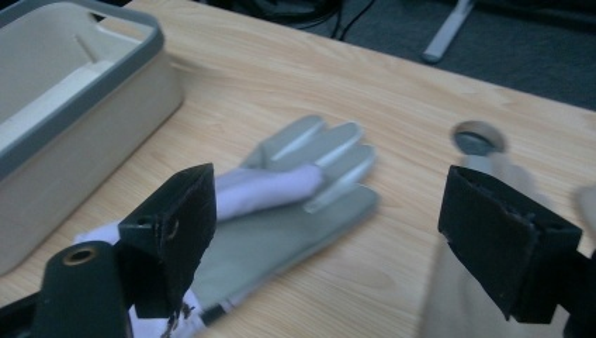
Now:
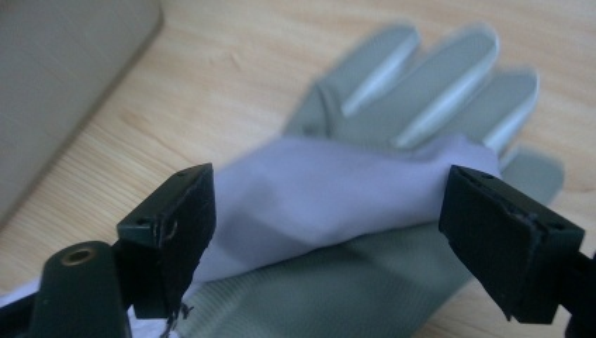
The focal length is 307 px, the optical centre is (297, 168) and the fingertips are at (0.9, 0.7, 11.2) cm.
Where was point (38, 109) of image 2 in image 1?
[111, 145]
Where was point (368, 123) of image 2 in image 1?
[285, 164]
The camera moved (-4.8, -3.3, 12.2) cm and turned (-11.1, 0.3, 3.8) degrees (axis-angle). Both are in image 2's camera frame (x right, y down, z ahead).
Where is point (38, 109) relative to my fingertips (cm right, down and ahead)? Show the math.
Match in image 1: (111, 145)
Lens distortion: small
Corrected for the turn = (111, 145) rotated by (11.1, -0.3, -3.8) degrees = (100, 96)
Shift in x = 100 - 38 = 62 px
Pixels from centre = 100 - 297 = -197 px
Depth = (focal length * move right - pixels from centre * move ahead) / shift = (307 * (-4.8) - (-197) * 12.2) / 62 = (-1473.6 - (-2403.4)) / 62 = 929.8 / 62 = 15.0 cm
Right of the camera = (x - centre x) * depth / focal length = (38 - 297) * 15.0 / 307 = -12.7 cm
Down from the camera = (y - centre y) * depth / focal length = (109 - 168) * 15.0 / 307 = -2.9 cm
Offset = (right, down, depth) - fingertips = (-12.7, -2.9, 15.0) - (0.9, 0.7, 11.2) = (-13.6, -3.6, 3.8) cm
If I closed now, would that point be between the fingertips? no
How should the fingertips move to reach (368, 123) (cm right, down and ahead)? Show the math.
Match in image 1: (285, 164)
Lens distortion: small
Corrected for the turn = (285, 164) rotated by (11.1, -0.3, -3.8) degrees = (281, 105)
Shift in x = 281 - 368 = -87 px
Pixels from centre = 281 - 297 = -16 px
Depth = (focal length * move right - pixels from centre * move ahead) / shift = (307 * (-4.8) - (-16) * 12.2) / (-87) = (-1473.6 - (-195.2)) / (-87) = -1278.4 / (-87) = 14.7 cm
Right of the camera = (x - centre x) * depth / focal length = (368 - 297) * 14.7 / 307 = 3.4 cm
Down from the camera = (y - centre y) * depth / focal length = (123 - 168) * 14.7 / 307 = -2.2 cm
Offset = (right, down, depth) - fingertips = (3.4, -2.2, 14.7) - (0.9, 0.7, 11.2) = (2.5, -2.9, 3.5) cm
If I closed now, would that point be between the fingertips? no
